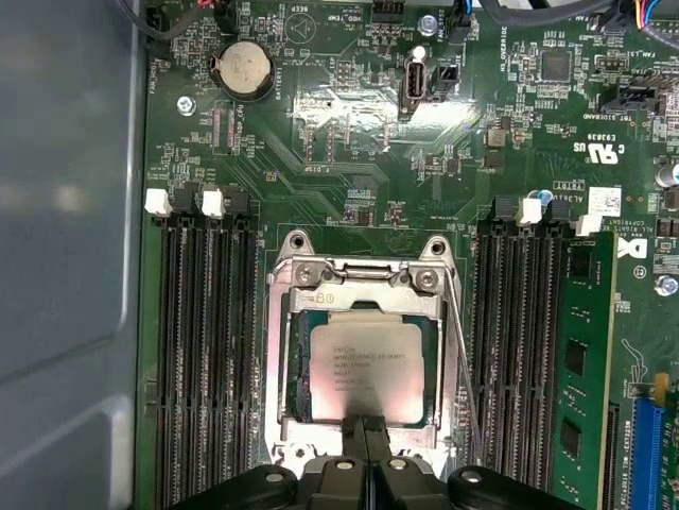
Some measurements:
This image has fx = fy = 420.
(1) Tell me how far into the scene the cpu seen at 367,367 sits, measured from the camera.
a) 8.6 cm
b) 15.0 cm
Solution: b
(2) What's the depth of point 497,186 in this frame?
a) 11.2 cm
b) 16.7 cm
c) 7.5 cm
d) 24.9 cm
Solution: b
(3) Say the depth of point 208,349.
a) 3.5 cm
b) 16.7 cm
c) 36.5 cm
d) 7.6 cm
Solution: b
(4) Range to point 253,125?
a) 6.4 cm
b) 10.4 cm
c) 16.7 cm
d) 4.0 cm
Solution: c
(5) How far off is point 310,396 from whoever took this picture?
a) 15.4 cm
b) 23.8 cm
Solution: a
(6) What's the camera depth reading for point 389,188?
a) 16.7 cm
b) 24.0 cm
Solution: a
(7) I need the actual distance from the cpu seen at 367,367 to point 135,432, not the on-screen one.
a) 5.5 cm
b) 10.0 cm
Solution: b
